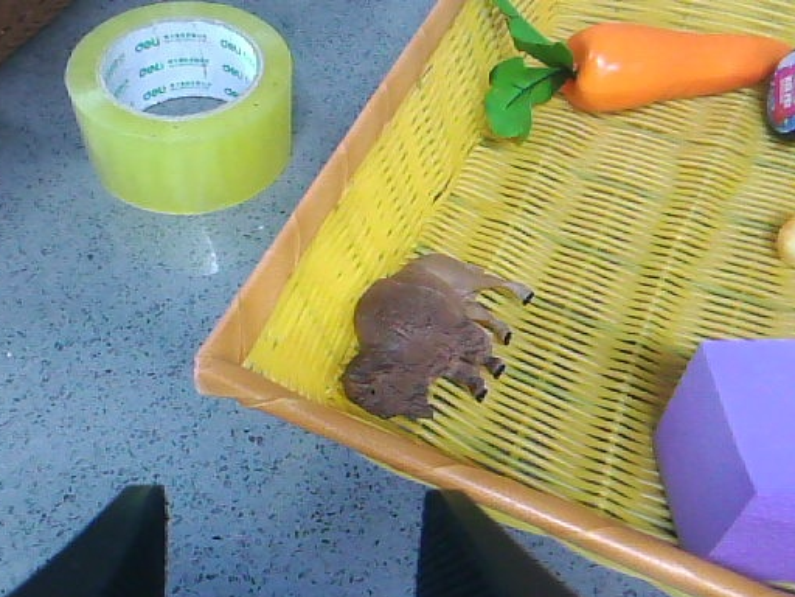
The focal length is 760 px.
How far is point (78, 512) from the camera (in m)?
0.295
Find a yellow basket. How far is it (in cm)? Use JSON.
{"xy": [315, 204], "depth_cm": 28.0}
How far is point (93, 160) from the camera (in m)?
0.388
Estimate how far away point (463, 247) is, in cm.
35.8
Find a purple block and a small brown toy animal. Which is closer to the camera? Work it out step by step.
Purple block: at (735, 460), depth: about 23.4 cm
Small brown toy animal: at (424, 335), depth: about 28.9 cm
Depths: 23.4 < 28.9
Closer: purple block
